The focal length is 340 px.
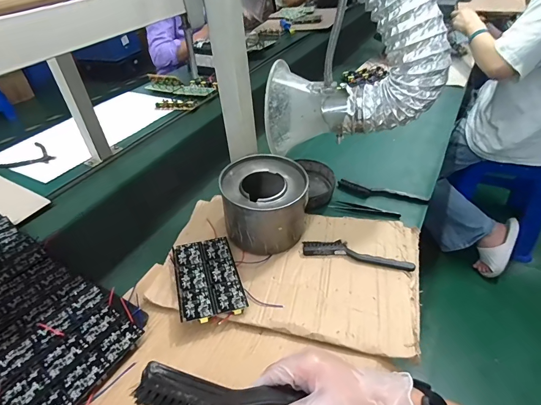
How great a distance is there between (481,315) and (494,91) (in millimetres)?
793

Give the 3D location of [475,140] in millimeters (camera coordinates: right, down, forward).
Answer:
(733, -223, 1224)

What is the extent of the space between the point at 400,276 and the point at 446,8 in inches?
65.78

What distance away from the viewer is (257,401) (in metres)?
0.343

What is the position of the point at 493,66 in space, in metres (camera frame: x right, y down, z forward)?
(0.682, -0.420, 1.052)

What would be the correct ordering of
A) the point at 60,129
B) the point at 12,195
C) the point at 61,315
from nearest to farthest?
the point at 61,315
the point at 12,195
the point at 60,129

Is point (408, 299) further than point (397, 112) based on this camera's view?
No

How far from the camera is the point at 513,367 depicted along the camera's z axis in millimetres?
1129

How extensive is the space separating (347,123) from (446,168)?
0.993 metres

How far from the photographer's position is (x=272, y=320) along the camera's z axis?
1.512 ft

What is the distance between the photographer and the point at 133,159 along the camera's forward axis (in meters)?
0.890

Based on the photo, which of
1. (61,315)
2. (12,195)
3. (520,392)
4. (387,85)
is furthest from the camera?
(520,392)

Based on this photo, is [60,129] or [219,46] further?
[60,129]

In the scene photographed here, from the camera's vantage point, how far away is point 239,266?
544mm

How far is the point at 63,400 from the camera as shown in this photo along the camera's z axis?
0.386m

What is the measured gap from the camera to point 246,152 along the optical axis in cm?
58.1

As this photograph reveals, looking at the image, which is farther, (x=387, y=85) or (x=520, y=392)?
(x=520, y=392)

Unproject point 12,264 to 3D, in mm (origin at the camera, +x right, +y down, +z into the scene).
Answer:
(-444, 106, 572)

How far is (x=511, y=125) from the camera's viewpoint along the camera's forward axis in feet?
3.856

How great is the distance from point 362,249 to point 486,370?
3.203 ft

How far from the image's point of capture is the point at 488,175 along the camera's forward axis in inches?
58.82

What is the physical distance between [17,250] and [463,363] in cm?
136.9

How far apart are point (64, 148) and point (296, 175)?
27.56 inches
